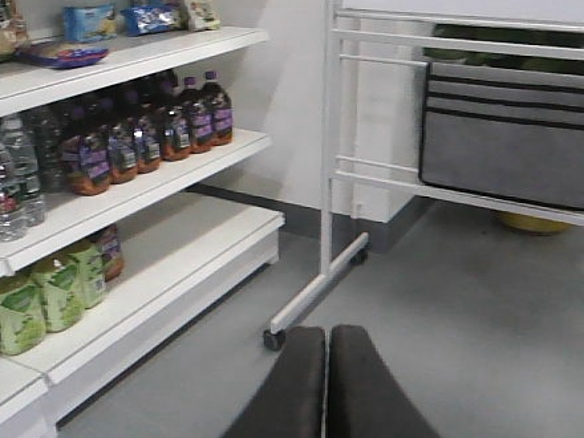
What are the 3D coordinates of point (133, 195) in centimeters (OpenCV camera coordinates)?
(-36.6, -5.4, 154.5)

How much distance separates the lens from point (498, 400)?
1.33m

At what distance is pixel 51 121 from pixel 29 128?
6.1 centimetres

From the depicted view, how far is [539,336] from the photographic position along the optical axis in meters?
1.52

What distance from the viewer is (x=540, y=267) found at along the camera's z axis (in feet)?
5.94

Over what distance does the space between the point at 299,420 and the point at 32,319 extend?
1.46m

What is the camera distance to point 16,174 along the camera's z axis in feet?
4.33

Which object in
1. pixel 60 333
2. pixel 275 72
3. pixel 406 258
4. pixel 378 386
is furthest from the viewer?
pixel 275 72

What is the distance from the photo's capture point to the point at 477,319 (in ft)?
5.20

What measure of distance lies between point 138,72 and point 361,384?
142.5cm

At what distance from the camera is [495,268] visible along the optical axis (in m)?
1.81

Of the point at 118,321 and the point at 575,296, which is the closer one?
the point at 118,321

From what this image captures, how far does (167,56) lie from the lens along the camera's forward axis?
1510mm

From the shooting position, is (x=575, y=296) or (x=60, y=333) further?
(x=575, y=296)

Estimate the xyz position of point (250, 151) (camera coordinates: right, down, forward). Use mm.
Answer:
(-119, -191, 1872)

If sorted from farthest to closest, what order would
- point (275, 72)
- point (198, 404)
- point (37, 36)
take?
point (275, 72)
point (37, 36)
point (198, 404)

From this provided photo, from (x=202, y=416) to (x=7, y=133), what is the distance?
2.195 feet

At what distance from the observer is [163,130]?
1.70 metres

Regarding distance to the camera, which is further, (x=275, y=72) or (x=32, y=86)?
(x=275, y=72)

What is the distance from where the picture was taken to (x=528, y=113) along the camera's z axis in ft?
4.56

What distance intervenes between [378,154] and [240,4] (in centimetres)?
68.2

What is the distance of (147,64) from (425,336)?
34.63 inches

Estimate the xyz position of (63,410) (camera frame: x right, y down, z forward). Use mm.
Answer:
(-484, 407, 1436)
